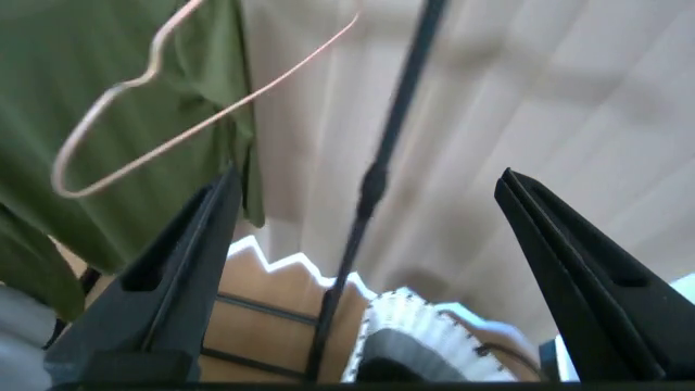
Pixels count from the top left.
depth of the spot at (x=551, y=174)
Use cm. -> 69.7cm.
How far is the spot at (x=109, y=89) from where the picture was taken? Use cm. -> 56.9cm.
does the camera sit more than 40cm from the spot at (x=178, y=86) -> Yep.
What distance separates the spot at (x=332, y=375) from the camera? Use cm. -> 104.1cm.
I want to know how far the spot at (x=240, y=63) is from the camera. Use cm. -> 62.6cm.
